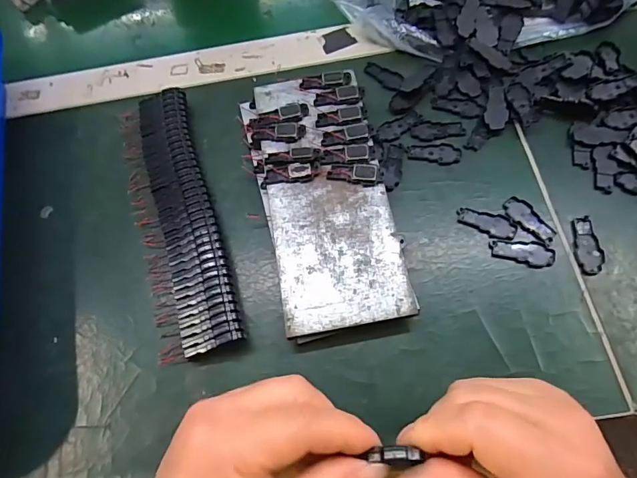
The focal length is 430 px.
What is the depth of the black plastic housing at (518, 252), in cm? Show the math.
Edge pixels: (488, 242), (554, 260)
Physical span ≈ 4.4 cm
Span in the image = √((554 − 488)² + (260 − 242)²) = 68 px
Depth = focal length × physical span / span in the image = 430 × 4.4 / 68 = 27.8 cm
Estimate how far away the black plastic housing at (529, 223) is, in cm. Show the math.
Edge pixels: (505, 200), (553, 238)
Physical span ≈ 4.1 cm
Span in the image = √((553 − 505)² + (238 − 200)²) = 61 px
Depth = focal length × physical span / span in the image = 430 × 4.1 / 61 = 28.9 cm
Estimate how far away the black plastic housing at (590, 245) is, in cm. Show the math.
Edge pixels: (575, 218), (597, 274)
Physical span ≈ 3.9 cm
Span in the image = √((597 − 575)² + (274 − 218)²) = 60 px
Depth = focal length × physical span / span in the image = 430 × 3.9 / 60 = 27.9 cm
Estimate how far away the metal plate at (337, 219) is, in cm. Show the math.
Edge pixels: (294, 80), (342, 329)
Physical span ≈ 17.5 cm
Span in the image = √((342 − 294)² + (329 − 80)²) = 254 px
Depth = focal length × physical span / span in the image = 430 × 17.5 / 254 = 29.6 cm
